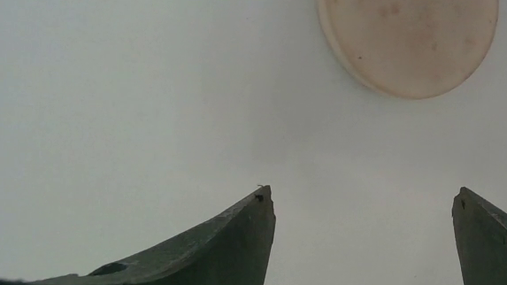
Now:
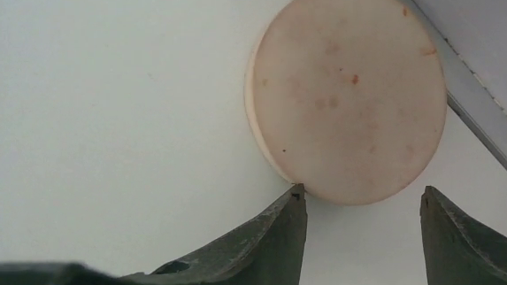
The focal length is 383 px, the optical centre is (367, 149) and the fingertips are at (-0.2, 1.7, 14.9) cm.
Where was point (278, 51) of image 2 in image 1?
out of view
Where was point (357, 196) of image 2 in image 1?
[426, 90]
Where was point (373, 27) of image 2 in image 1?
out of view
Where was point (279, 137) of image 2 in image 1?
[353, 46]
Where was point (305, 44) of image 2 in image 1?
out of view
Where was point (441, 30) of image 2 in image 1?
out of view
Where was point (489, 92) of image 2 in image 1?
out of view
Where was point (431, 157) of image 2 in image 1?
[489, 46]
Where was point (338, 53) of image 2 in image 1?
out of view
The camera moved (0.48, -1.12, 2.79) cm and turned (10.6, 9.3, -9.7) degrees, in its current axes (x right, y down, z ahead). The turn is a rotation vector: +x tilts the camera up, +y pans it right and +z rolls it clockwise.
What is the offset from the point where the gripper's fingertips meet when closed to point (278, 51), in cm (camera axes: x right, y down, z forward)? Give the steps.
In image 1: out of view, so can't triangulate
Depth ≈ 13.7 cm
Right of the camera = (x - centre x) · depth / focal length = (278 - 367) · 13.7 / 383 = -3.2 cm
Down from the camera = (y - centre y) · depth / focal length = (51 - 149) · 13.7 / 383 = -3.5 cm
From the fingertips = (right, down, depth) - fingertips = (-3.2, -3.5, 13.7) - (-0.2, 1.7, 14.9) = (-3.0, -5.2, -1.2) cm
Is that point where the fingertips would close? no
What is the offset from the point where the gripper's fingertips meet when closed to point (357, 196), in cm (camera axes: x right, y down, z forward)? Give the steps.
In image 1: (426, 90)
Lens distortion: small
With the camera's turn undone = (426, 90) rotated by (-10.6, -9.3, 9.7) degrees = (366, 167)
Shift in y = 167 - 196 = -29 px
Pixels from centre = 167 - 149 = 18 px
Depth = (focal length · move down - pixels from centre · move ahead) / shift = (383 · (-1.12) - 18 · 2.79) / (-29) = (-428.96 - 50.22) / (-29) = -479.18 / (-29) = 16.5 cm
Right of the camera = (x - centre x) · depth / focal length = (357 - 367) · 16.5 / 383 = -0.4 cm
Down from the camera = (y - centre y) · depth / focal length = (196 - 149) · 16.5 / 383 = 2.0 cm
From the fingertips = (right, down, depth) - fingertips = (-0.4, 2.0, 16.5) - (-0.2, 1.7, 14.9) = (-0.2, 0.3, 1.6) cm
Is that point where the fingertips would close? maybe
